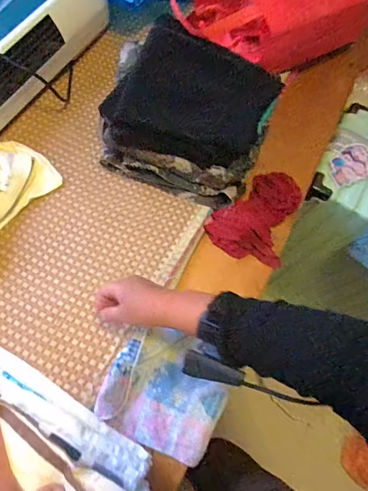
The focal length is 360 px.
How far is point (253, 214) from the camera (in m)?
0.64
